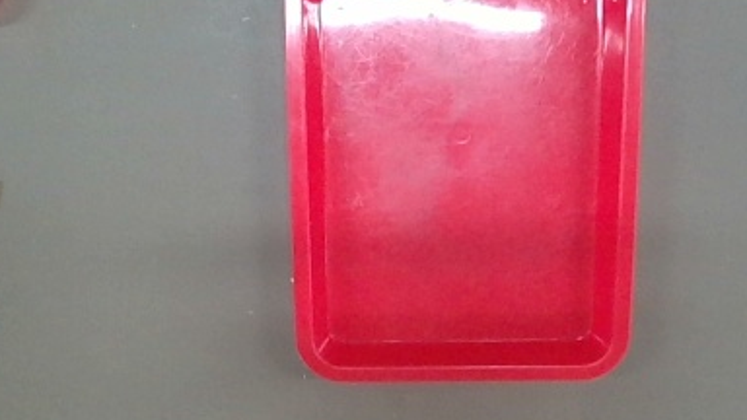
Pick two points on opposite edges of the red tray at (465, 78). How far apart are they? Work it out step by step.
Physical size ~ 26.1 cm
Edge pixels: (290, 163), (637, 163)
Apparent size = 637 - 290 = 347 px
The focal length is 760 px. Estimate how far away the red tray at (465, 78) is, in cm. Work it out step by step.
Depth = focal length * physical size / apparent size = 760 * 26.1 / 347 = 57.2 cm
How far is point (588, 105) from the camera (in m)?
0.587
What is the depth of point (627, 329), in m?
0.592
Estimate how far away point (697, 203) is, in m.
0.601
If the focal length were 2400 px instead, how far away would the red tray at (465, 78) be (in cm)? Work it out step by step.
Depth = focal length * physical size / apparent size = 2400 * 26.1 / 347 = 180.5 cm
